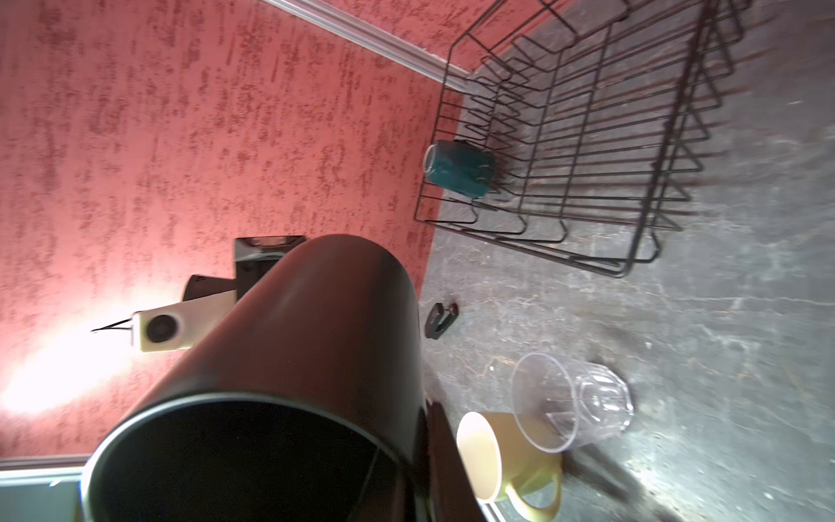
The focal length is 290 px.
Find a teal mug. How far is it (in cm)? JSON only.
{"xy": [459, 170], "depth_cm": 50.5}
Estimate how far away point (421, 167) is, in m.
0.808
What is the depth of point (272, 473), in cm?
10.6
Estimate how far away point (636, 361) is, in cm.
29.7
